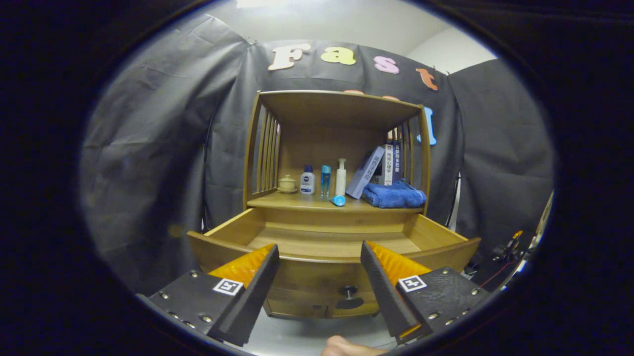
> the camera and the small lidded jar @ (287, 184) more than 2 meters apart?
No.
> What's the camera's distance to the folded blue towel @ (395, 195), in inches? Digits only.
17.0
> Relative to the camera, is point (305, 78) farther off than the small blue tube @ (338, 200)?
Yes.
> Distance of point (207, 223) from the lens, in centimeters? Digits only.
69.3
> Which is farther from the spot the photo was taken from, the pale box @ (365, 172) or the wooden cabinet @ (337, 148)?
wooden cabinet
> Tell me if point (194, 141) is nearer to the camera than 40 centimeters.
No.
